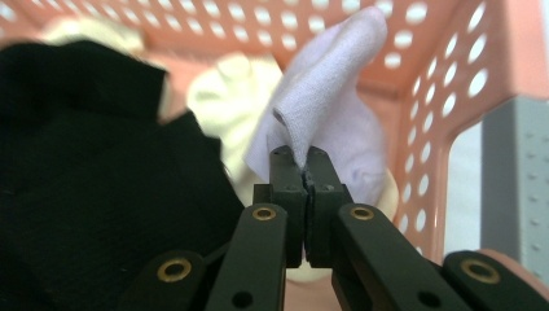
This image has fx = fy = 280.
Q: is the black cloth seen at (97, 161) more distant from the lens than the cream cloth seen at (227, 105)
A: Nope.
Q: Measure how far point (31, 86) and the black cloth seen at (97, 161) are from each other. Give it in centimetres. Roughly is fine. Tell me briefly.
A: 5 cm or so.
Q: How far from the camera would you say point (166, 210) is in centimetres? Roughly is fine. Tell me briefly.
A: I'd estimate 14 cm.
